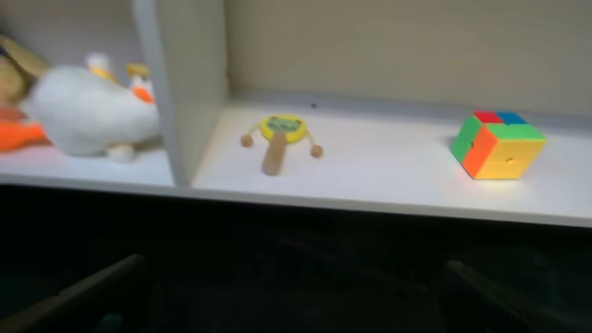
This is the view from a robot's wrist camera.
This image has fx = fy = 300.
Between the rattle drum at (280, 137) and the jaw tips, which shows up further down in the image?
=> The jaw tips are further down in the image.
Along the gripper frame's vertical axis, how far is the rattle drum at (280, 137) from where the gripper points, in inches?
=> Move the gripper 1.8 in down.
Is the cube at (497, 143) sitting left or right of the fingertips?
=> The answer is right.
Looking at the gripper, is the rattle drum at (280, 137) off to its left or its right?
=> Left for the rattle drum at (280, 137).
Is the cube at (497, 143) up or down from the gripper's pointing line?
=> The gripper should go down.
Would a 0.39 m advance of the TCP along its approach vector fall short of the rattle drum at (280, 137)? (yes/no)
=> No.
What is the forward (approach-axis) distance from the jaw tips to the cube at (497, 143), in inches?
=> The cube at (497, 143) is 7.0 in ahead.
